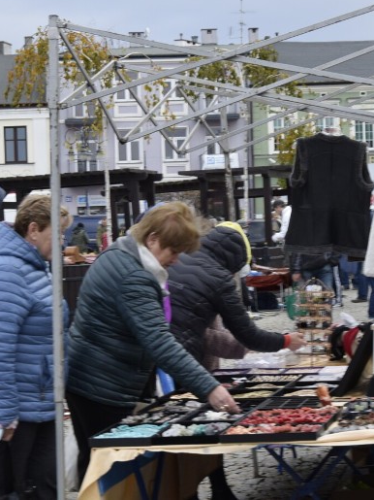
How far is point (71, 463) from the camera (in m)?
5.65
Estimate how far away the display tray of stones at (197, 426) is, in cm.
494.5
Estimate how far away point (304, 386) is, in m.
6.19
